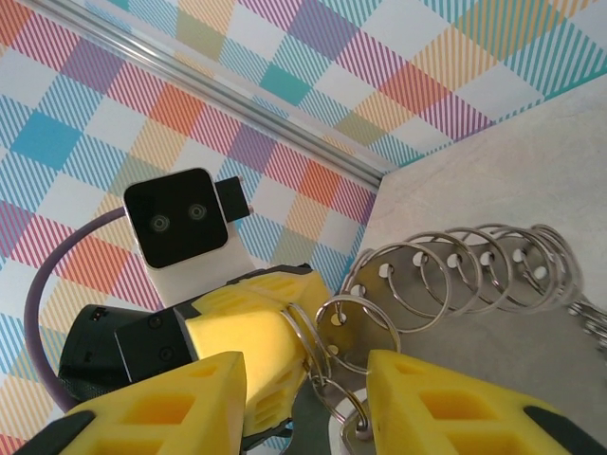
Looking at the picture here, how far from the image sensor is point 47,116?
0.692 m

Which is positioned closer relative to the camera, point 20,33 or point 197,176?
point 197,176

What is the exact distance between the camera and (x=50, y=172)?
26.84 inches

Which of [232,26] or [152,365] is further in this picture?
[232,26]

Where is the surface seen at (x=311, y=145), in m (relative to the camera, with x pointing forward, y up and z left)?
(0.851, 0.190, -0.029)

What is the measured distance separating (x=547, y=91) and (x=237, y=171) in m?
0.564

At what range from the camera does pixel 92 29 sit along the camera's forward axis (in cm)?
72.3

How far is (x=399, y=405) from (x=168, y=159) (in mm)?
768

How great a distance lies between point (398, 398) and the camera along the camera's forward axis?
0.067 meters

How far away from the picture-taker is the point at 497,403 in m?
0.064

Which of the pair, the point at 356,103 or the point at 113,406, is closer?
the point at 113,406

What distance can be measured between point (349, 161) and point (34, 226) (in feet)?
2.128

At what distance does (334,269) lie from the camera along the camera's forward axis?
2.810 feet

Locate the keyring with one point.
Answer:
[443,268]

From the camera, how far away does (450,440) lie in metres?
0.057

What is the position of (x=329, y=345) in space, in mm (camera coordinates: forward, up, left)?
(120, -38, -10)

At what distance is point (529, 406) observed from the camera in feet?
0.208

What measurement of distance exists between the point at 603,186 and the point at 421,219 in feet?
0.946
